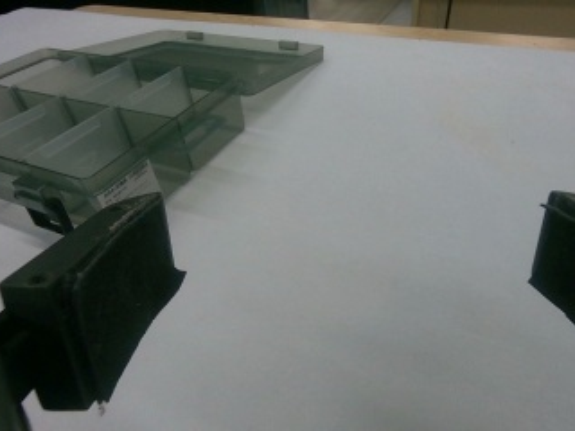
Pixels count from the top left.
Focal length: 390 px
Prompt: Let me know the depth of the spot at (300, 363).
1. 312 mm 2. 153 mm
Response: 2.

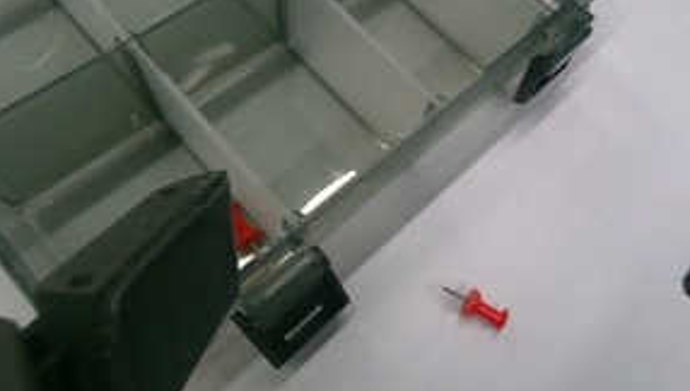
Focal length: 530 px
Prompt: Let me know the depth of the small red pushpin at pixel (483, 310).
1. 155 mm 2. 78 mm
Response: 1.

